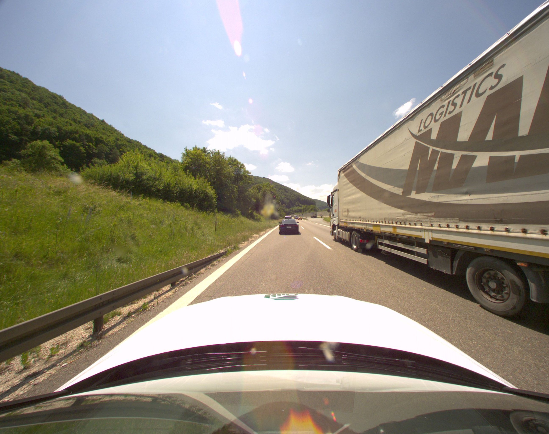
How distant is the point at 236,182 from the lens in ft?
153

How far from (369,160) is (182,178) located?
80.2ft

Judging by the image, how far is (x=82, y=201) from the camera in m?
9.76

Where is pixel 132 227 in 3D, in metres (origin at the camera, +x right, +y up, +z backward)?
(-6.97, -0.53, -9.81)

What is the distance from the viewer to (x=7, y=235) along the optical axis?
532 centimetres

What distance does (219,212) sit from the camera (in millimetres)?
34235

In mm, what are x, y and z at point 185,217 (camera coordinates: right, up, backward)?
(-6708, -146, -14858)

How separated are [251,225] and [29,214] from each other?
2414 cm

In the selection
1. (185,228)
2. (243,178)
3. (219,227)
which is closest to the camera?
(185,228)

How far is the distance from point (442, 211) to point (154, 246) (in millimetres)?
10158

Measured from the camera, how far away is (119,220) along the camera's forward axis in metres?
9.61

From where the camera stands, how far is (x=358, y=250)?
852 cm

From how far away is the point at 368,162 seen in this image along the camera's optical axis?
7323 mm

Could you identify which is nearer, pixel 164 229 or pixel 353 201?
pixel 353 201

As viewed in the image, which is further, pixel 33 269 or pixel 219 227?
pixel 219 227

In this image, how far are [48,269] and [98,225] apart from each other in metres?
3.65

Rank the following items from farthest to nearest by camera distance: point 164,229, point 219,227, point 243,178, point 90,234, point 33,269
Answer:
point 243,178 > point 219,227 > point 164,229 > point 90,234 > point 33,269

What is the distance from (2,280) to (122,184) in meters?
18.9

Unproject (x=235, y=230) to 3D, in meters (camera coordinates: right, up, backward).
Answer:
(-4.63, -1.52, -22.26)

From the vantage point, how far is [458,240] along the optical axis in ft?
12.1

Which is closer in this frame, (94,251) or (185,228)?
(94,251)

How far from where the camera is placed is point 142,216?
39.1 ft

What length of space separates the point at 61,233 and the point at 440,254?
10425 millimetres
